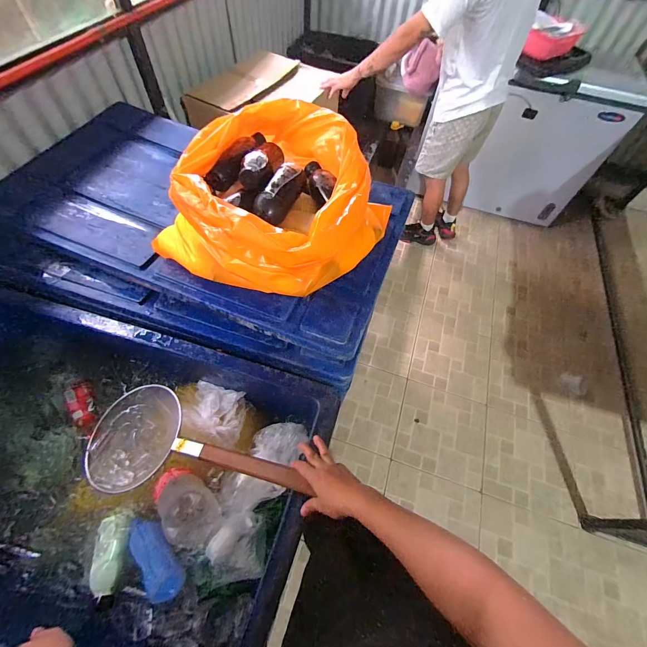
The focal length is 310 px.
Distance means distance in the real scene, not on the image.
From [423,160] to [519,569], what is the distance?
1790 millimetres

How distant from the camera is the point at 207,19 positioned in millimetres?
1360

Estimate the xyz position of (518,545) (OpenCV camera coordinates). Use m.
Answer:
(0.754, 0.859, 1.215)

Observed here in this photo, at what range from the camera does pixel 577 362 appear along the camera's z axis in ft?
5.194

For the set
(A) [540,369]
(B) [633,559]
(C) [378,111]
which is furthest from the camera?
(C) [378,111]

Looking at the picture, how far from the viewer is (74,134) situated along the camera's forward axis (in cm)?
99.4

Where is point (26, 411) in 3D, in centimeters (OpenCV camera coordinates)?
(-76.6, 22.7, 81.1)

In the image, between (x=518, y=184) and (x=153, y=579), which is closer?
(x=153, y=579)

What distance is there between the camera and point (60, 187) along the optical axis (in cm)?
85.7

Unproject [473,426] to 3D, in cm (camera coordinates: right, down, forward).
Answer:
(68.9, 47.6, 145.0)

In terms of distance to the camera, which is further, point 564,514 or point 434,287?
point 434,287

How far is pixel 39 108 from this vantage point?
938mm

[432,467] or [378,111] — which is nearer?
[432,467]

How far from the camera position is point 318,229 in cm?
51.8

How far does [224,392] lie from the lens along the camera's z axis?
80.6 centimetres

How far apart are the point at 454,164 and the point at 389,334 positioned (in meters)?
0.883

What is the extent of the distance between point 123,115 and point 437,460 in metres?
1.760

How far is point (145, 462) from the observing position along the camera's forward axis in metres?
0.756

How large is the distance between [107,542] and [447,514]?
3.818 ft

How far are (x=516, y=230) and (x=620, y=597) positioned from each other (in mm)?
1875

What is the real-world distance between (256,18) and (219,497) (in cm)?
219.1

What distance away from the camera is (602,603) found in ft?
3.773

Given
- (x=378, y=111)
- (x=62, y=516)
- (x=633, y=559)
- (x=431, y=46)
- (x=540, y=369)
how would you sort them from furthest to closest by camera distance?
(x=378, y=111), (x=431, y=46), (x=540, y=369), (x=633, y=559), (x=62, y=516)
